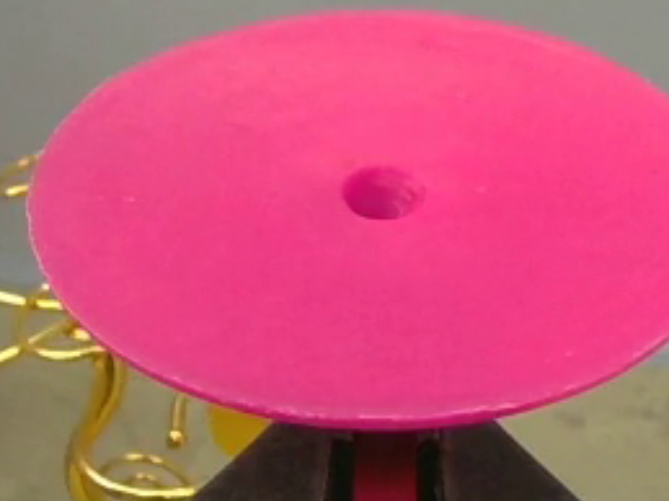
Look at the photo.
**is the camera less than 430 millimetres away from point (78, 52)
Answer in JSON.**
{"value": false}

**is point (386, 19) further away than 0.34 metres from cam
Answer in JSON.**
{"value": false}

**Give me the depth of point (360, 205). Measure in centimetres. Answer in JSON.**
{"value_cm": 11.3}

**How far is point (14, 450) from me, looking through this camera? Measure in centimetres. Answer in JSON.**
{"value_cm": 78.5}

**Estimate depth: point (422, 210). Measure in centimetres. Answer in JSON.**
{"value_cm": 10.7}

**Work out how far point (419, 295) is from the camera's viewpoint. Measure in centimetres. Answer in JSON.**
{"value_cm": 9.7}

